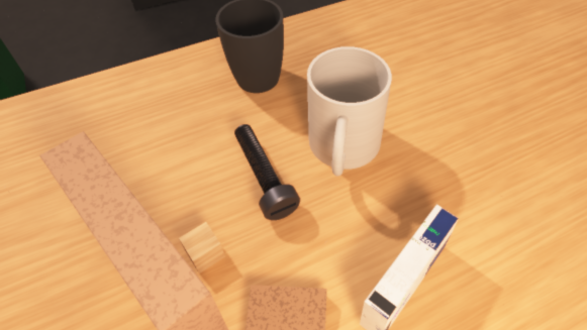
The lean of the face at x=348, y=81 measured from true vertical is 0°.
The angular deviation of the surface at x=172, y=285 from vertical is 90°.
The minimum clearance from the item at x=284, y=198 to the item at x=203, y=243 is 5 cm.
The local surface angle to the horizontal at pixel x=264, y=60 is 86°.
